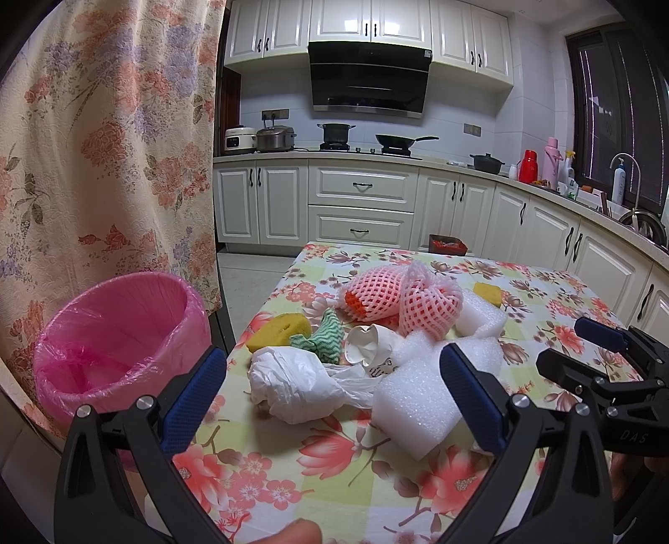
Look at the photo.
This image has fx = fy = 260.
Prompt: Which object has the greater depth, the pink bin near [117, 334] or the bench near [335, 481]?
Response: The pink bin

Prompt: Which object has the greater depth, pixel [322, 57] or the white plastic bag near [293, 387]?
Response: Pixel [322, 57]

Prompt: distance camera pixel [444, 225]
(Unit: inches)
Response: ~66.2 in

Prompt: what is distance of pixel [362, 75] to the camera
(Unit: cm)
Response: ~152.3 cm

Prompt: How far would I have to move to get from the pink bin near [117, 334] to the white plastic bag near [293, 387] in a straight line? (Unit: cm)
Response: ~33.0 cm

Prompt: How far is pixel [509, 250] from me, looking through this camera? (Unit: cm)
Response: ~133.1 cm

